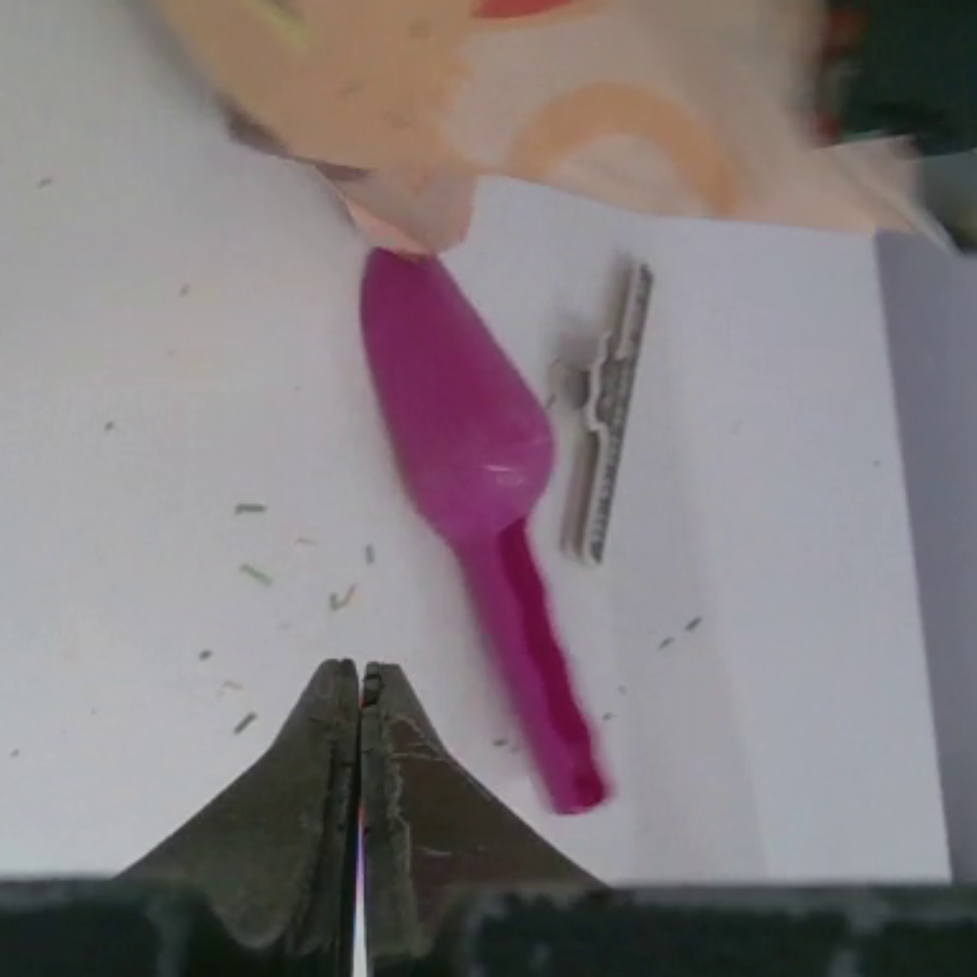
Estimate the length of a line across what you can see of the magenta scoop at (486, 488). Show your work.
True size ≈ 21.9 cm
Edges: (418, 261), (583, 809)
Size in pixels = √((583 − 418)² + (809 − 261)²) = 572 px
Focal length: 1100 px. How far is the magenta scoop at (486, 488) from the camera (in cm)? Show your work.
Depth = focal length × true size / size in pixels = 1100 × 21.9 / 572 = 42.1 cm
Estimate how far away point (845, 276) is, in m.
0.641
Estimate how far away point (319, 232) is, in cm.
40.6
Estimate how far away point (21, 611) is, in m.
0.326
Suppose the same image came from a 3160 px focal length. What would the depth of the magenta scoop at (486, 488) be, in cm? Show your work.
Depth = focal length × true size / size in pixels = 3160 × 21.9 / 572 = 121.0 cm
